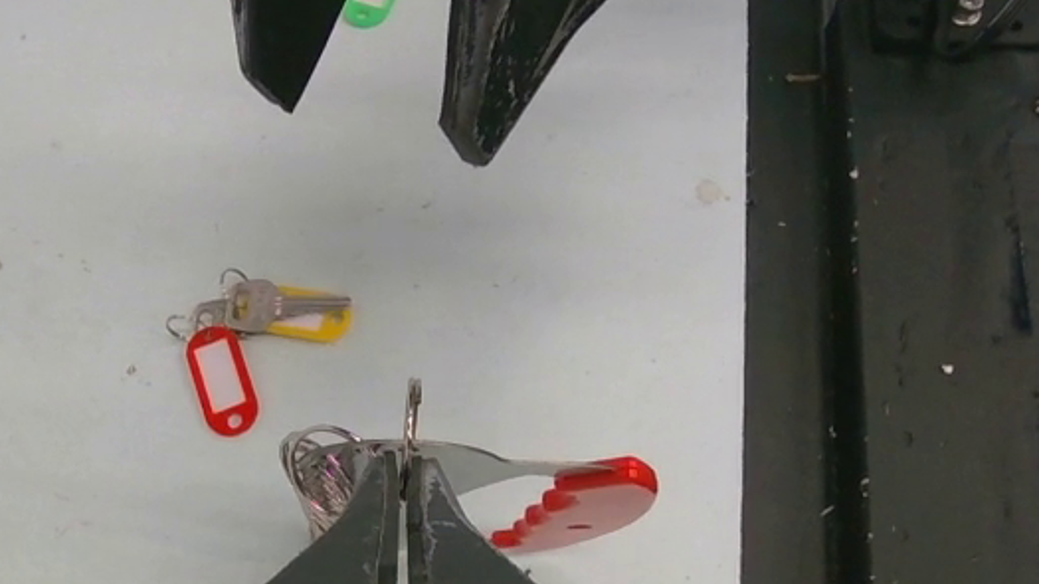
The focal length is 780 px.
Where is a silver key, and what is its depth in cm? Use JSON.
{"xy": [258, 303], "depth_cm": 32.4}
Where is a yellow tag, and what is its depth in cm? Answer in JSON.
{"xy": [329, 325], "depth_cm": 32.0}
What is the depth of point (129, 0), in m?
0.405
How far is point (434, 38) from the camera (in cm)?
37.3
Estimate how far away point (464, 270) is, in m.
0.325
